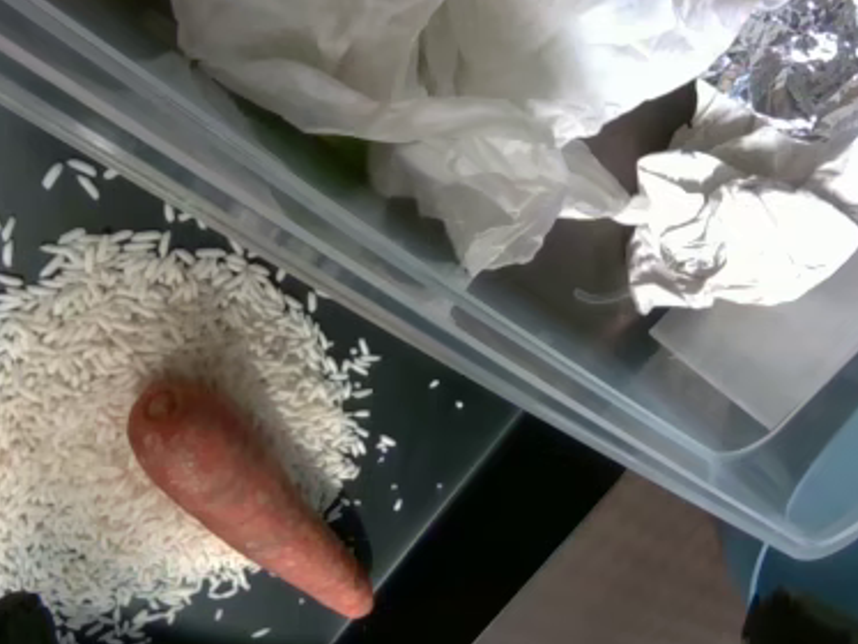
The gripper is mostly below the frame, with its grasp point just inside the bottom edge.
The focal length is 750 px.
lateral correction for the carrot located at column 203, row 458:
left 0.046 m
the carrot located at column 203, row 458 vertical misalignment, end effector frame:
down 0.028 m
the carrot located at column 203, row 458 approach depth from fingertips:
0.082 m
